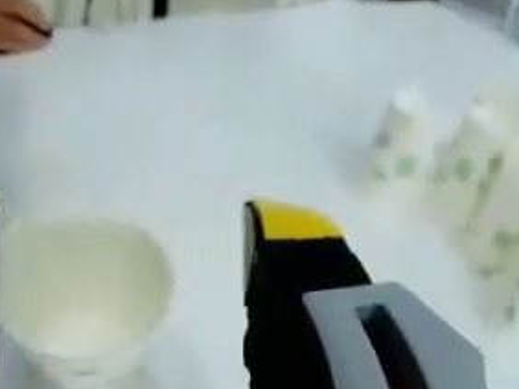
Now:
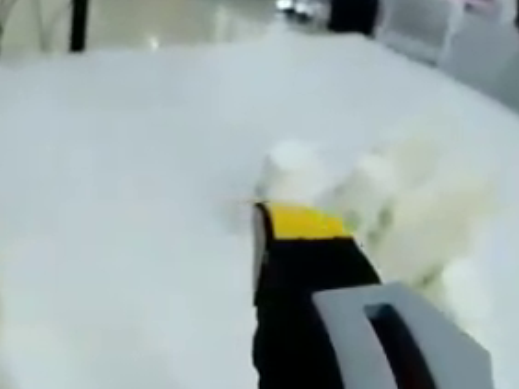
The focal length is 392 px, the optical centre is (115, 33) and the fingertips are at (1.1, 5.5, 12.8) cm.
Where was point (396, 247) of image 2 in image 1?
[509, 191]
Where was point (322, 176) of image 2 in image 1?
[437, 124]
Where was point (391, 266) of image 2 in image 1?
[499, 214]
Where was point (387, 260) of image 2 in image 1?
[498, 207]
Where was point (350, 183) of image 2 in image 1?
[464, 130]
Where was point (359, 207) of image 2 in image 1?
[471, 154]
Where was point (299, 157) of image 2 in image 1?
[418, 103]
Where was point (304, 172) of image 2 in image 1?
[424, 118]
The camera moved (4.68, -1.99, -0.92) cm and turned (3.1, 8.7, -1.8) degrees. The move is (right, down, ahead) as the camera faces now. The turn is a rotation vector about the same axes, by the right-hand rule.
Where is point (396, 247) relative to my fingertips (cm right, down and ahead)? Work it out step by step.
In image 1: (509, 191)
Lens distortion: too large to triangulate
Depth: about 18.1 cm
Right of the camera: about 18.7 cm
Down from the camera: about 14.3 cm
From the fingertips = (right, down, depth) - fingertips = (18.7, 14.3, 18.1) - (1.1, 5.5, 12.8) = (17.6, 8.8, 5.3) cm
If I closed now, would that point be between the fingertips? no
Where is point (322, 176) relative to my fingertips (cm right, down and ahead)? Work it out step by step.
In image 1: (437, 124)
Lens distortion: too large to triangulate
Depth: about 24.5 cm
Right of the camera: about 15.2 cm
Down from the camera: about 10.5 cm
From the fingertips = (right, down, depth) - fingertips = (15.2, 10.5, 24.5) - (1.1, 5.5, 12.8) = (14.1, 5.0, 11.7) cm
If I closed now, would that point be between the fingertips? no
